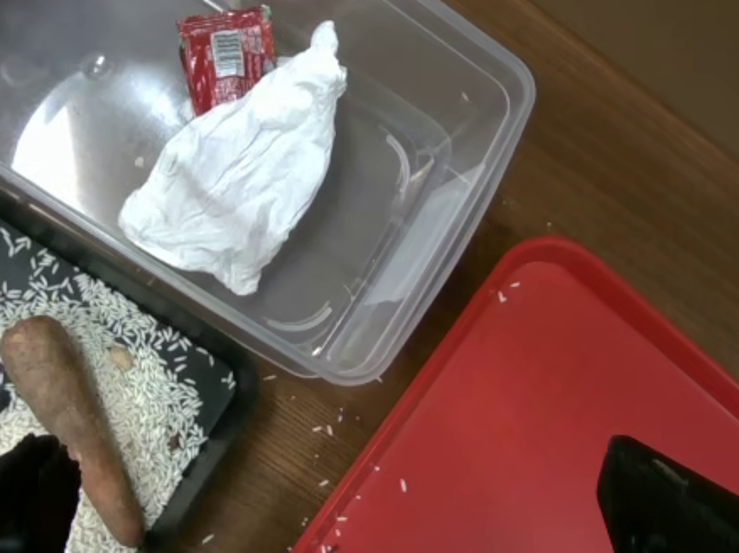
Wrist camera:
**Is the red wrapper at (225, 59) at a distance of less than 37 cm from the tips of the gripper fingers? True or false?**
true

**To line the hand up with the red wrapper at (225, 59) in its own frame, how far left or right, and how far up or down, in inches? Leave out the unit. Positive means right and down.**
(-2.6, -1.7)

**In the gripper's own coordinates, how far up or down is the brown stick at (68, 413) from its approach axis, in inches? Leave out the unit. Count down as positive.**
4.2

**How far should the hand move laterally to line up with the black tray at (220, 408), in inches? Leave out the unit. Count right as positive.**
-2.6

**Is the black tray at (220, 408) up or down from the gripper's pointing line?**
down

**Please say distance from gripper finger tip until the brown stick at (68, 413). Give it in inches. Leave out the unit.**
8.5

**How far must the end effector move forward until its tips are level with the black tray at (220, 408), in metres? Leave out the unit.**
0.171

